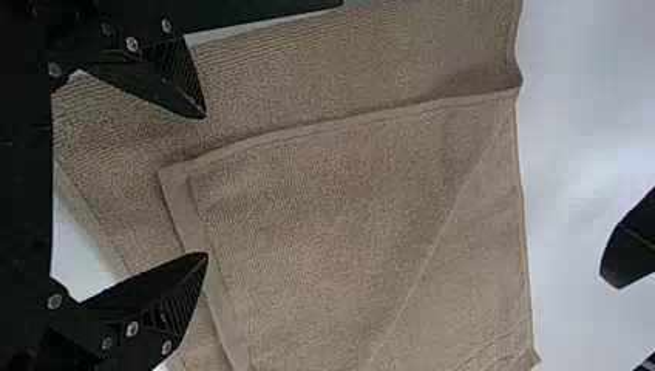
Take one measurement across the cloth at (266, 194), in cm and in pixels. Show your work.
Actual span ≈ 36.1 cm
Endpoints: (65, 204), (519, 182)
Span in the image = √((519 - 65)² + (204 - 182)²) = 455 px
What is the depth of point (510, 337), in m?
0.379
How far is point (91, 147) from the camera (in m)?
0.176
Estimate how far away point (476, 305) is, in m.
0.343
